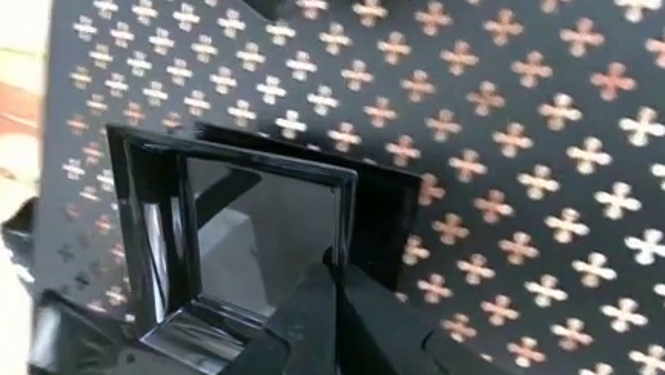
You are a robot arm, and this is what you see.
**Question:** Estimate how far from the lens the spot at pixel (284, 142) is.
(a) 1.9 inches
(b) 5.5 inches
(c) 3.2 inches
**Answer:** (b)

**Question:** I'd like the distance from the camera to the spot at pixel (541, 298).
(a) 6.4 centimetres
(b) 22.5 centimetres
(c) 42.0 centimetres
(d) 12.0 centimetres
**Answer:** (d)

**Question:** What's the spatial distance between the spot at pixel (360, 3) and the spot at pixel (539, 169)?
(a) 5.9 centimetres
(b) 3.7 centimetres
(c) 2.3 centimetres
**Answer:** (a)

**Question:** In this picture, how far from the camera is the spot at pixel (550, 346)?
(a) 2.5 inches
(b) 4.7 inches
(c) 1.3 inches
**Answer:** (b)

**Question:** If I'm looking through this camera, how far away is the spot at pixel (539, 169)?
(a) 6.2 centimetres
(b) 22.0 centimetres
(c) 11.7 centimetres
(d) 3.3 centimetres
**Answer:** (c)

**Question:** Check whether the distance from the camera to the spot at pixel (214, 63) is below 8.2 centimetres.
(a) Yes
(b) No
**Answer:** (b)

